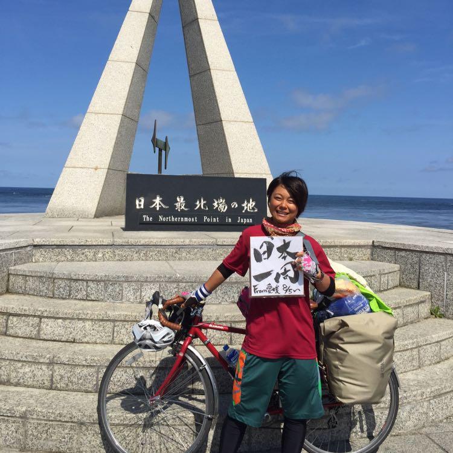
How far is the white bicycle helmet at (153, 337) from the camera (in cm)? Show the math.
Opposite edges: (132, 335), (175, 335)
Physical size ≈ 22.9 cm
Apparent size = 175 - 132 = 43 px
Focal length ≈ 460 px
Depth = focal length · physical size / apparent size = 460 · 22.9 / 43 = 245.0 cm
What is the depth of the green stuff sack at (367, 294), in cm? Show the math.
Opposite edges: (345, 273), (390, 315)
Physical size ≈ 37.2 cm
Apparent size = √((390 - 345)² + (315 - 273)²) = 62 px
Depth = focal length · physical size / apparent size = 460 · 37.2 / 62 = 276.0 cm
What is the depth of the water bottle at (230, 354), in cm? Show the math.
Opposite edges: (219, 352), (238, 359)
Physical size ≈ 11.7 cm
Apparent size = √((238 - 219)² + (359 - 352)²) = 20 px
Depth = focal length · physical size / apparent size = 460 · 11.7 / 20 = 269.1 cm
